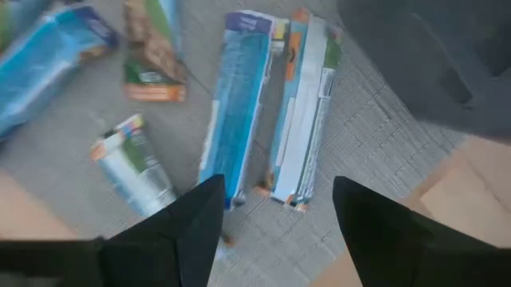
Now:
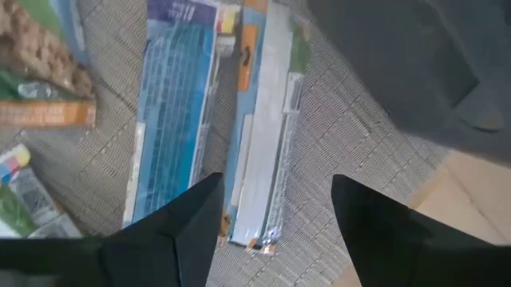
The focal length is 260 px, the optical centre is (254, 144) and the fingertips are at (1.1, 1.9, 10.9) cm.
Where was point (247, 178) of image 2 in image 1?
[288, 146]
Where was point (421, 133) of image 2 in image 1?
[433, 119]
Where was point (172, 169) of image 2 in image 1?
[236, 133]
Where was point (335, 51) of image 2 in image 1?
[362, 53]
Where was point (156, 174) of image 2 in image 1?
[224, 136]
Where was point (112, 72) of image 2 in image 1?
[197, 67]
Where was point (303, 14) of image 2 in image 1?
[336, 24]
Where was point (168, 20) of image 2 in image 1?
[238, 30]
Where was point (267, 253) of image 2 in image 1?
[300, 211]
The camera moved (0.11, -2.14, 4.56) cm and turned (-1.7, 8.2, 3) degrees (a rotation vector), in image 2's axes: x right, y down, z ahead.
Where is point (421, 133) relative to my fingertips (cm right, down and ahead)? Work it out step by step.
In image 1: (433, 119)
Lens distortion: small
Without the rotation = (433, 119) rotated by (1.7, -8.2, -3) degrees = (382, 106)
Shift in x = 382 − 421 = -39 px
Pixels from centre = 382 − 254 = 128 px
Depth = (focal length × move right − pixels from centre × move ahead) ÷ shift = (260 × 0.11 − 128 × 4.56) ÷ (-39) = (28.6 − 583.68) ÷ (-39) = -555.08 ÷ (-39) = 14.2 cm
Right of the camera ≈ 9.3 cm
Down from the camera ≈ -0.6 cm
From the fingertips = (right, down, depth) − fingertips = (9.3, -0.6, 14.2) − (1.1, 1.9, 10.9) = (8.2, -2.5, 3.3) cm
Would the fingertips close on that exact spot? no
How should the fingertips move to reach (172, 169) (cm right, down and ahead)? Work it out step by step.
In image 1: (236, 133)
Lens distortion: small
Without the rotation = (236, 133) rotated by (1.7, -8.2, -3) degrees = (197, 127)
Shift in y = 127 − 169 = -42 px
Pixels from centre = 127 − 144 = -17 px
Depth = (focal length × move down − pixels from centre × move ahead) ÷ shift = (260 × (-2.14) − (-17) × 4.56) ÷ (-42) = (-556.4 − (-77.52)) ÷ (-42) = -478.88 ÷ (-42) = 11.4 cm
Right of the camera = (x − centre x) × depth ÷ focal length = (172 − 254) × 11.4 ÷ 260 = -3.6 cm
Down from the camera = (y − centre y) × depth ÷ focal length = (169 − 144) × 11.4 ÷ 260 = 1.1 cm
From the fingertips = (right, down, depth) − fingertips = (-3.6, 1.1, 11.4) − (1.1, 1.9, 10.9) = (-4.7, -0.8, 0.5) cm
Would the fingertips close on that exact spot? maybe
